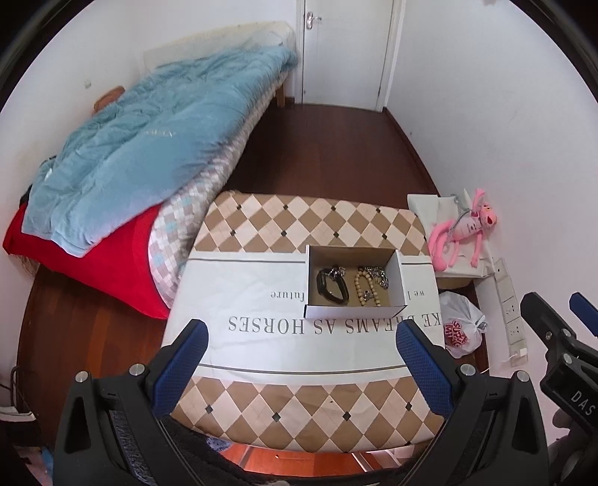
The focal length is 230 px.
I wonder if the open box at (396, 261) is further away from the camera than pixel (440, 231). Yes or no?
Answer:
No.
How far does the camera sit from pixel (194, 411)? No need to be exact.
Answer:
31 cm.
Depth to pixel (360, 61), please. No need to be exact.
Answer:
157 cm.
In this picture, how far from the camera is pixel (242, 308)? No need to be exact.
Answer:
42 cm.
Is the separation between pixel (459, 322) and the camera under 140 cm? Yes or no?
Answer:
Yes.
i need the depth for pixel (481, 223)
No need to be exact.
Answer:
73 cm.
